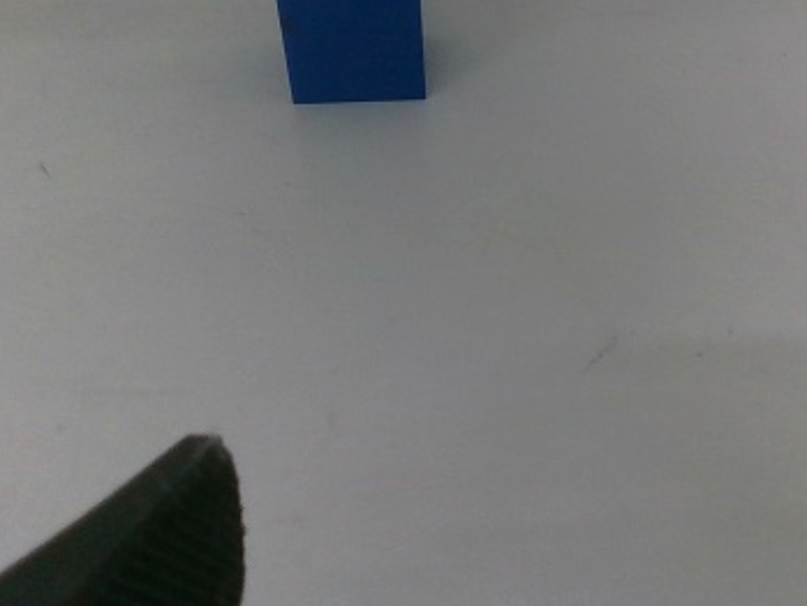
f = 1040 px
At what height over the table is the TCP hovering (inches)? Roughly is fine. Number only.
4
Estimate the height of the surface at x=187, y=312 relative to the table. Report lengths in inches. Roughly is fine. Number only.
0
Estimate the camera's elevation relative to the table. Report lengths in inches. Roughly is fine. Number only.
8
